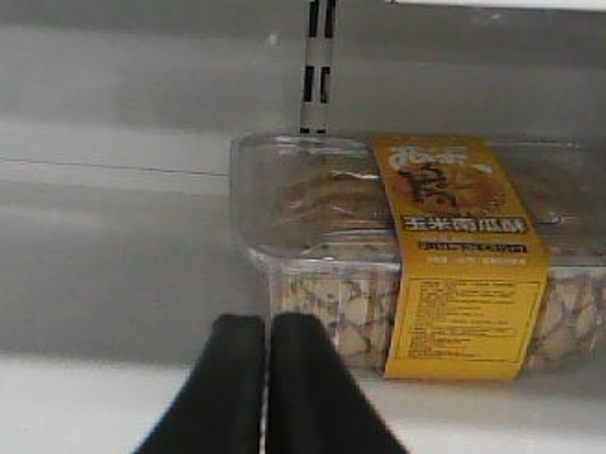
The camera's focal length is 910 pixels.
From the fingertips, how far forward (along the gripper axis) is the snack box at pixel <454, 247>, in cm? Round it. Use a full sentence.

Looking down the gripper's axis, the fingertips are behind the snack box at pixel <454, 247> by 31 cm.

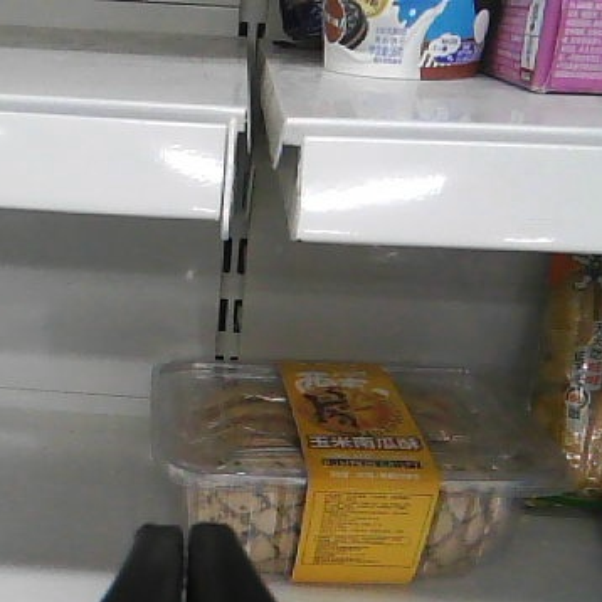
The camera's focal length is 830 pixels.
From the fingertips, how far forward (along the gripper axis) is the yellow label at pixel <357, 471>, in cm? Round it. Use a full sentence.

Looking down the gripper's axis, the fingertips are behind the yellow label at pixel <357, 471> by 30 cm.

